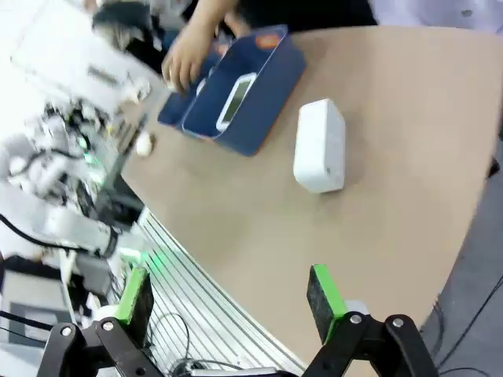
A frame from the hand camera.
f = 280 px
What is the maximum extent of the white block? Looks like 5.5 in.
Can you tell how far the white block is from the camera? Close to 14.7 in.
